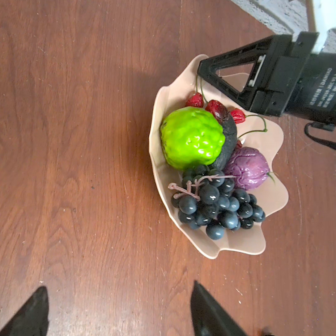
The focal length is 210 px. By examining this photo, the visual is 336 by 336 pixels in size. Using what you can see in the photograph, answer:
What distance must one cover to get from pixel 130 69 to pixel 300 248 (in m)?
0.480

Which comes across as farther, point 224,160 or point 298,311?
point 298,311

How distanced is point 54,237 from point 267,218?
39.2 cm

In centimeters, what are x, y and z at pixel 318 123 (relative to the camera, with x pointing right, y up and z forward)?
(17.0, 4.8, 29.2)

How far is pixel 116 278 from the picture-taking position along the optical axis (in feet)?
0.819

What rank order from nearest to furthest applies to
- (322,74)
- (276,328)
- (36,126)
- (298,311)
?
(36,126) < (322,74) < (276,328) < (298,311)

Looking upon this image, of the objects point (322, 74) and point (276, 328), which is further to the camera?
point (276, 328)

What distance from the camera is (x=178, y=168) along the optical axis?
29.2cm

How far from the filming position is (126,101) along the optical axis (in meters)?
0.296

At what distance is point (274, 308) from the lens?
0.421 metres

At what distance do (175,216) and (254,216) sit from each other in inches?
4.76

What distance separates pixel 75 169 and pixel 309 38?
271mm

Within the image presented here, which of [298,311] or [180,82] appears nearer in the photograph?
[180,82]

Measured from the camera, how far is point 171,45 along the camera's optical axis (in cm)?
36.7

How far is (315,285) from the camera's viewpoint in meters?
0.514

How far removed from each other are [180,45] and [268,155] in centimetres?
23.2

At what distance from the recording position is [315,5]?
0.800ft

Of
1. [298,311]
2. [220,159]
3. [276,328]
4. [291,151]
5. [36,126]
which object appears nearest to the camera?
[36,126]

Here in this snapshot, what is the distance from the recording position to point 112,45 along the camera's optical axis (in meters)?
0.296

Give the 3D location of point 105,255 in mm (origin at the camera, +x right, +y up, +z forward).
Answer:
(-78, -101, 245)

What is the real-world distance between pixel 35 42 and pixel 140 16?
6.92 inches

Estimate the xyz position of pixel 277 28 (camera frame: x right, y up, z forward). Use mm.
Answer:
(254, 315, 588)

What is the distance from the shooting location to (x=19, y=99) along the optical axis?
211 mm
